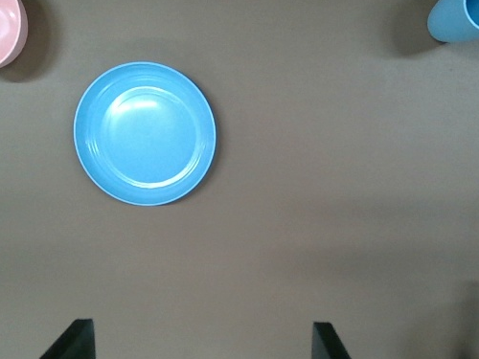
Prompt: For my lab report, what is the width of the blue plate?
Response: roughly 199 mm

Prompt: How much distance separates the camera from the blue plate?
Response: That's 536 mm.

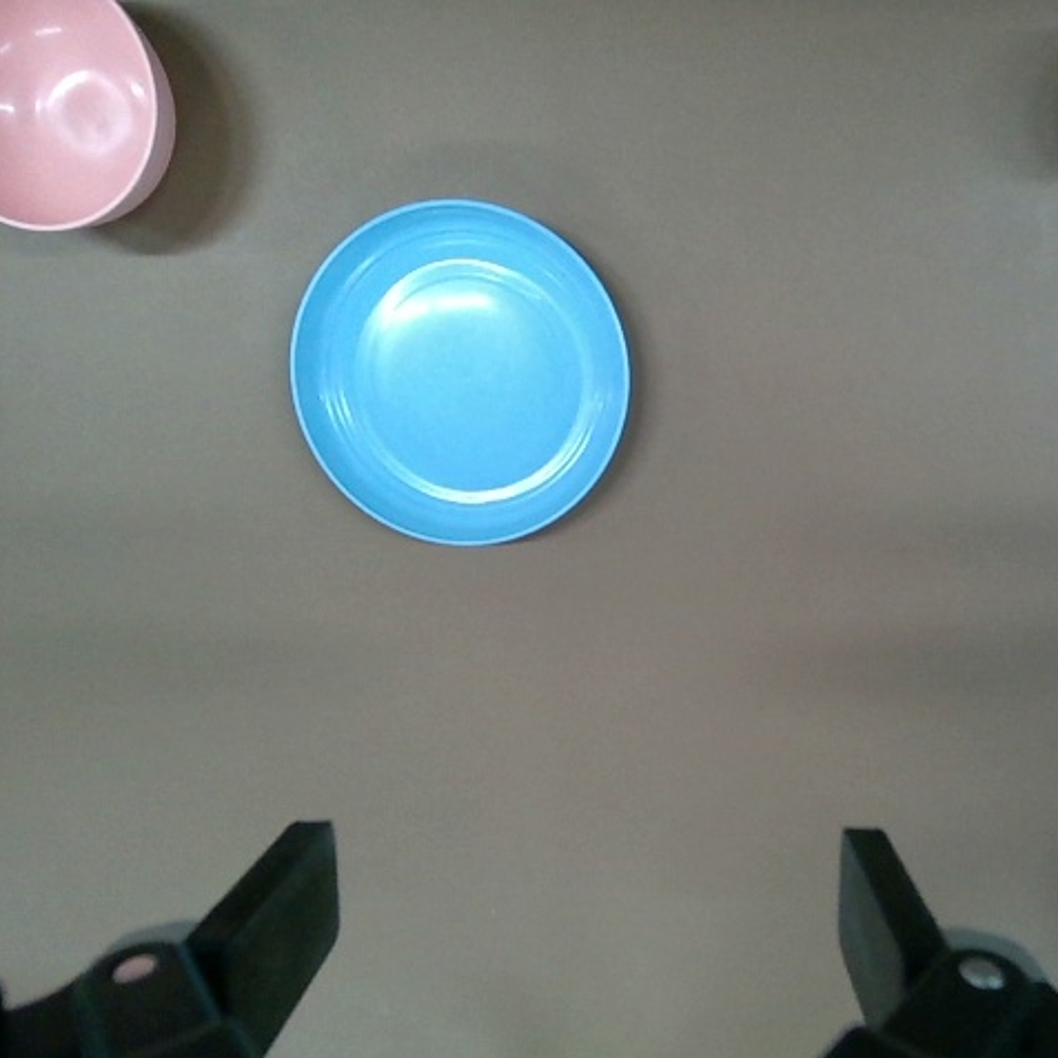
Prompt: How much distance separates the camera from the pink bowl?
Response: That's 486 mm.

